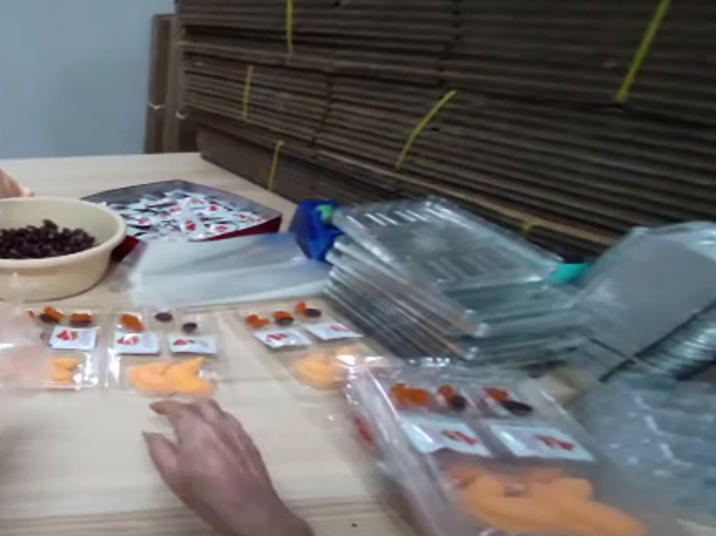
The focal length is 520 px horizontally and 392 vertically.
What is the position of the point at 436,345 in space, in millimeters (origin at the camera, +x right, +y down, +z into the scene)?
(70, 99, 593)

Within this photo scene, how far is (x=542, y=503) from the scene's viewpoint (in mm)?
387

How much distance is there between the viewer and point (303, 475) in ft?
1.438

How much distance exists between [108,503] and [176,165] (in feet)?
3.611

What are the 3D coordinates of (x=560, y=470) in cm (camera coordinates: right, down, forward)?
(12.6, 18.2, 43.6)

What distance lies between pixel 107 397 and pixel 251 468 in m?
0.193

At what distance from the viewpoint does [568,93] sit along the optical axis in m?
0.738

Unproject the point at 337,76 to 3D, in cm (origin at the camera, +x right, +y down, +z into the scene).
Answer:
(-4.1, -36.5, 92.1)

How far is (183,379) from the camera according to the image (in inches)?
19.13

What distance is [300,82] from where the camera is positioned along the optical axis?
0.960 meters

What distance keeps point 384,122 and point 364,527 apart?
2.315 feet

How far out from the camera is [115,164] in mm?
1262

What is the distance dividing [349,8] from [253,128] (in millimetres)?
266

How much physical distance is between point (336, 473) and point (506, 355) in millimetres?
217

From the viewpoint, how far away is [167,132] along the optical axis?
1943 millimetres

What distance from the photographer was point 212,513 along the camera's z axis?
289 millimetres

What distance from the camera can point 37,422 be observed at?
0.388m
